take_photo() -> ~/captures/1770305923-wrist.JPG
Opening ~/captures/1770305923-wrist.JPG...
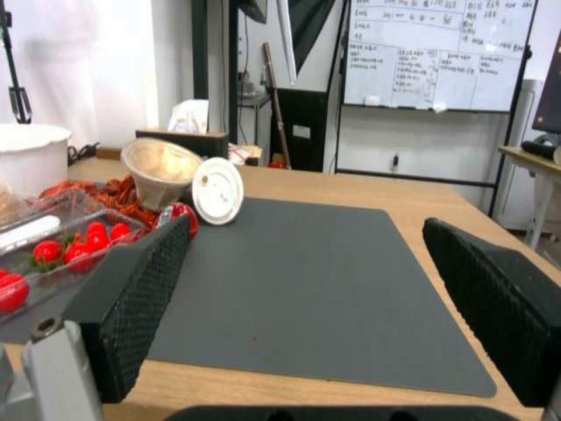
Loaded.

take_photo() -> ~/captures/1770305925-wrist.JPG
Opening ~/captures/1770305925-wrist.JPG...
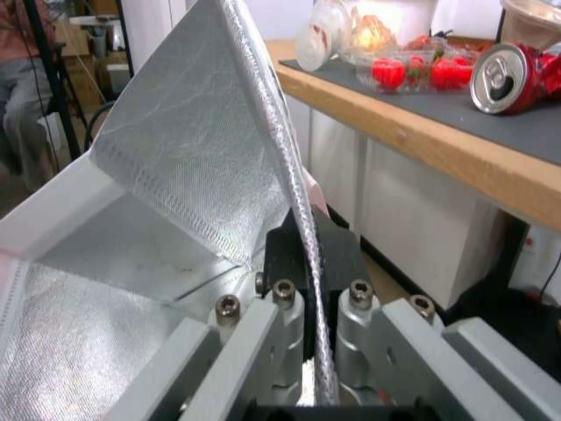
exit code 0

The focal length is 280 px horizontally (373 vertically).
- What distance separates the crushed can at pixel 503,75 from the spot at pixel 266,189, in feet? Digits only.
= 0.9
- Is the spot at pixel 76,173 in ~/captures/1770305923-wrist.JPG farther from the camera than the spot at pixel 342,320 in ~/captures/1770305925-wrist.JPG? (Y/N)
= Y
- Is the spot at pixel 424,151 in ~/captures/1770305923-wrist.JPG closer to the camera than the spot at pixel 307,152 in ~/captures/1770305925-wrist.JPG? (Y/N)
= N
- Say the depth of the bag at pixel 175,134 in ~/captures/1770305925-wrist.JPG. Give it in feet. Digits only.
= 0.6
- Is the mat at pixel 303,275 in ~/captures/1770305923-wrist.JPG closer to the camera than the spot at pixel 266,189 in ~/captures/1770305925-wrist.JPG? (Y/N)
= N
